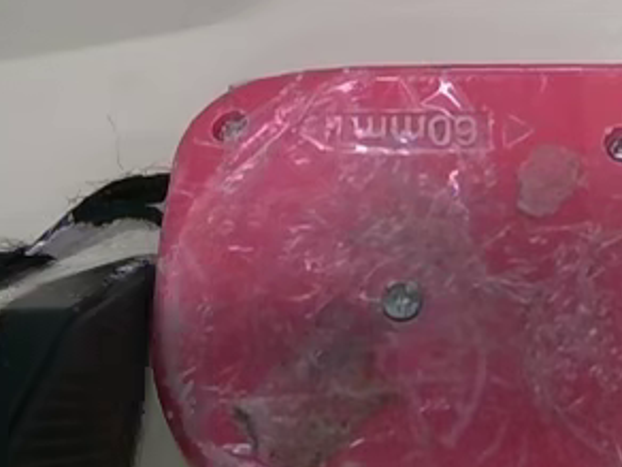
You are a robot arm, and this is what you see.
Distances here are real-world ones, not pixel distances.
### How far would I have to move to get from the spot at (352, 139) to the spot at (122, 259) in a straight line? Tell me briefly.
38 mm

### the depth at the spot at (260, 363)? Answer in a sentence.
It's about 87 mm away.

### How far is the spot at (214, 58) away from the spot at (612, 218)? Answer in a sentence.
It's about 62 mm.

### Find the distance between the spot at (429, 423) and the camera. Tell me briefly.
83 mm or so.

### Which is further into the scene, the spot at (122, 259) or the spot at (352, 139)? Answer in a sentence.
It would be the spot at (122, 259).

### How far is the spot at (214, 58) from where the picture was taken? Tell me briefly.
Roughly 121 mm.

